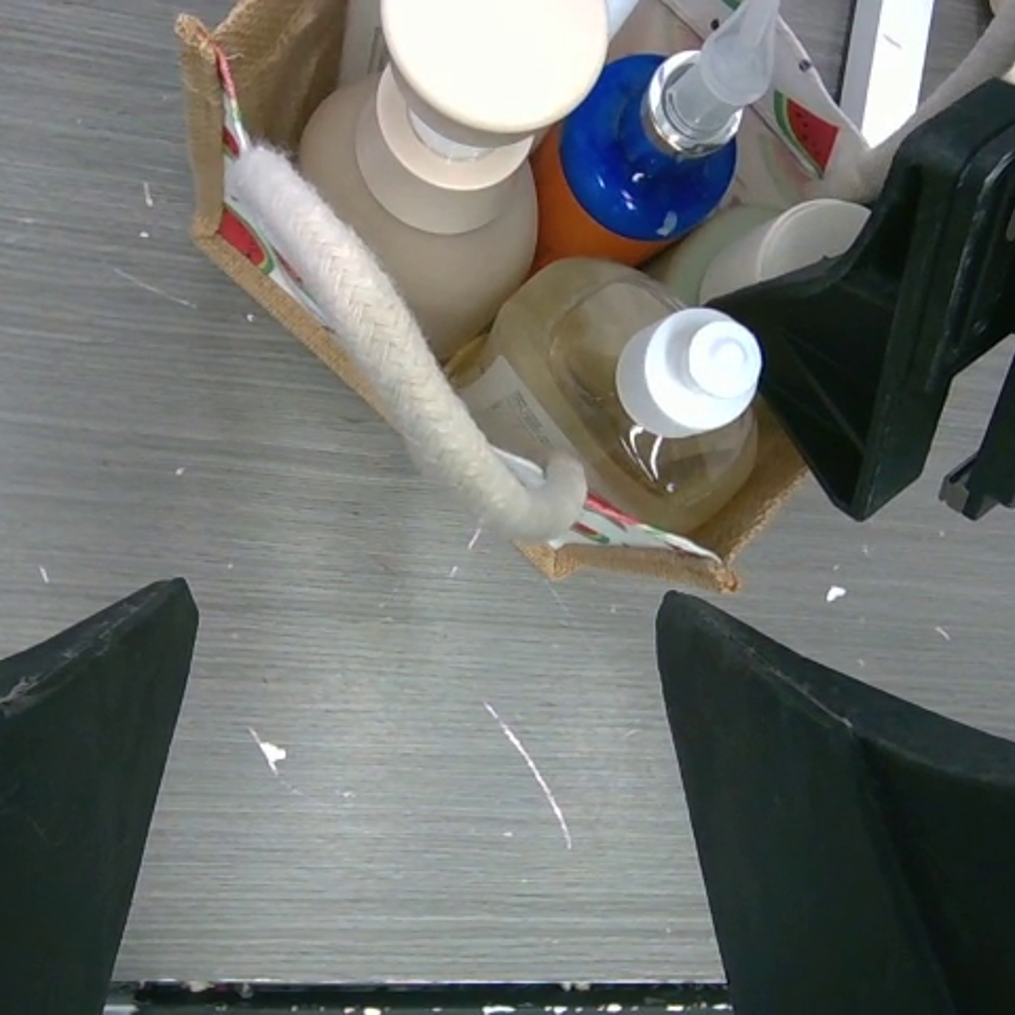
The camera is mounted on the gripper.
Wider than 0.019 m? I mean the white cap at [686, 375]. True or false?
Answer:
True
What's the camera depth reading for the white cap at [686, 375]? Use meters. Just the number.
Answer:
0.196
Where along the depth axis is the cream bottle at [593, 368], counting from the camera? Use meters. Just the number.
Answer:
0.225
